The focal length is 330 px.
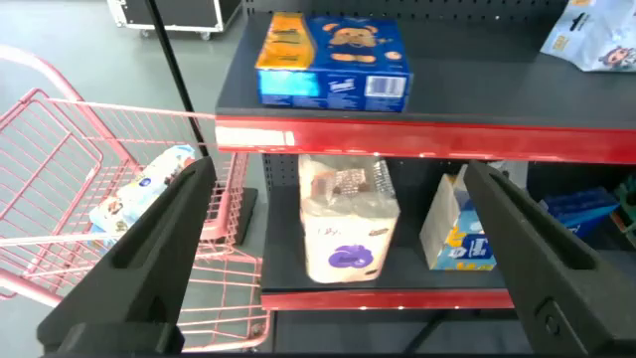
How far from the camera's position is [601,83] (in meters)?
0.438

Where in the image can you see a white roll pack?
[347,224]

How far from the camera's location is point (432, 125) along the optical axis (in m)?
0.365

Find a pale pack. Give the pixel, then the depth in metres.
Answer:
[139,189], 0.627 metres

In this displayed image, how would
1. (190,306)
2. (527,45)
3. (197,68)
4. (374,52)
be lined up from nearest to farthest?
(374,52) → (527,45) → (190,306) → (197,68)

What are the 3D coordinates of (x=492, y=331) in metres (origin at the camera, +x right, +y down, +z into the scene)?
(0.545, 0.455, 0.991)

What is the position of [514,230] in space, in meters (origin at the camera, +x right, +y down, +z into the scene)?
(0.059, 0.014, 0.096)

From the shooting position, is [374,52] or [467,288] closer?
[374,52]

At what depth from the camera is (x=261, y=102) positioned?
0.374 metres

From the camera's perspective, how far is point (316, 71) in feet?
1.116

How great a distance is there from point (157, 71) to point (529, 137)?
2.494 metres

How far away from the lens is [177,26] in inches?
96.87

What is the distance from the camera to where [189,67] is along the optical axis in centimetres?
235.0

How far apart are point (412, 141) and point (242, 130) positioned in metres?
0.193

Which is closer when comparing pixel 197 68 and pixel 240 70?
pixel 240 70

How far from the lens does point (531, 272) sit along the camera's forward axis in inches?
3.46

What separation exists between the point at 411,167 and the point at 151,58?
7.725ft

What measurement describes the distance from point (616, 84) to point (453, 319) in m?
0.800

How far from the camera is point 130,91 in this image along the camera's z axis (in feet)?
7.118
